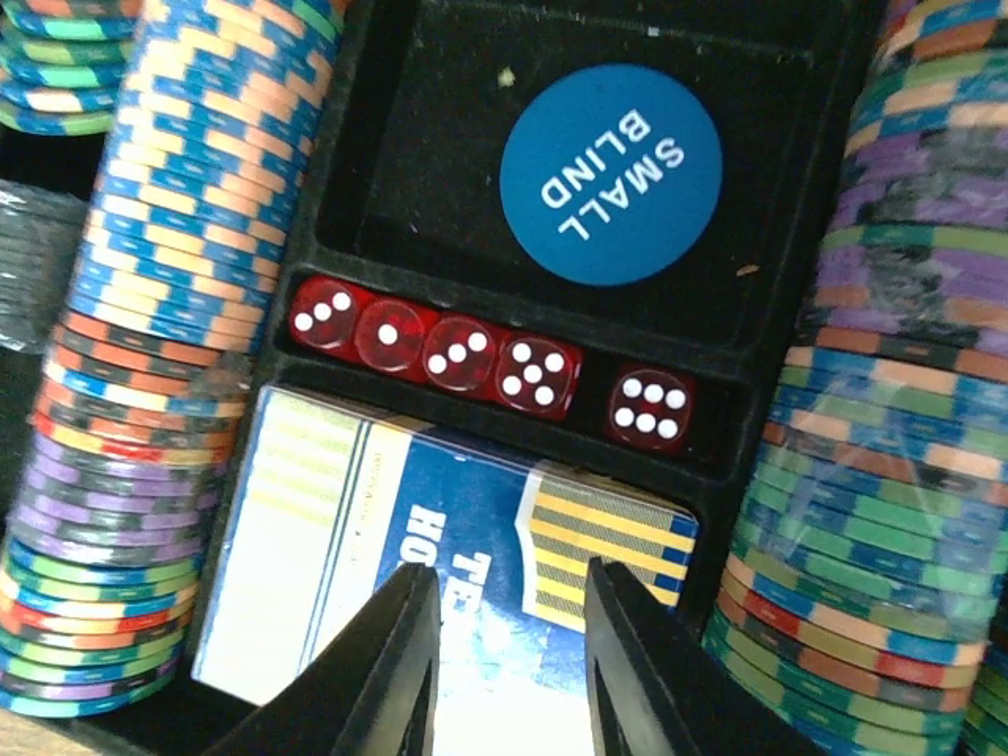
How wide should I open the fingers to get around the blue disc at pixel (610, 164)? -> 4.8 centimeters
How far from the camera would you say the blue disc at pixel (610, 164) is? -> 13.4 centimeters
